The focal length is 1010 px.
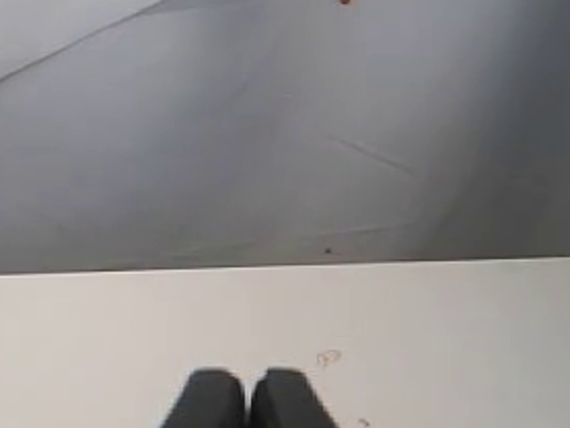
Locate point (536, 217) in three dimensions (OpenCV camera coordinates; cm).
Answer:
(26.5, 0.3, 109.1)

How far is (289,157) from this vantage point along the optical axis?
1043 mm

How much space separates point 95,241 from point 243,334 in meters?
0.441

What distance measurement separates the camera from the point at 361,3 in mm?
1006

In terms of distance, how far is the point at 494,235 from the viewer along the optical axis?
109.3cm

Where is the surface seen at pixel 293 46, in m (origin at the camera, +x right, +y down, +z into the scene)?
(0.008, -0.167, 1.010)

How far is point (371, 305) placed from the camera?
0.677 m

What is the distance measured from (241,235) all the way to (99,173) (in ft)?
0.531

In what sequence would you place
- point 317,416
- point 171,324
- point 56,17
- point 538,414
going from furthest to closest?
point 56,17, point 171,324, point 538,414, point 317,416

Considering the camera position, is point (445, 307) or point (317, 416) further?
point (445, 307)

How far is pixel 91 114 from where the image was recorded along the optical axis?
39.30 inches

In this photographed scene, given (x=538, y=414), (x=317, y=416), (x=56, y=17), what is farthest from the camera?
(x=56, y=17)

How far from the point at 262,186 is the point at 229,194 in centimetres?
3.5

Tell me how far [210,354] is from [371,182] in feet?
1.581

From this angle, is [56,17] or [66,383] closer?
[66,383]

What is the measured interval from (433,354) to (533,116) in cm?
50.6

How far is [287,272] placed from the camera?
723mm

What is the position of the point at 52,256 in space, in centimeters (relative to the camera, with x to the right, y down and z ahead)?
(-24.2, 4.4, 104.4)

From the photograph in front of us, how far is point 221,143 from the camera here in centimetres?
102.9

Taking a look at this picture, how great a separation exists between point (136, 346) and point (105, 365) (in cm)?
2.7

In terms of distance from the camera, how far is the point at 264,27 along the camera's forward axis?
99.9 centimetres

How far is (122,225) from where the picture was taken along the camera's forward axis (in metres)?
1.042

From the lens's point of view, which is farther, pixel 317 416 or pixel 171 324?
pixel 171 324
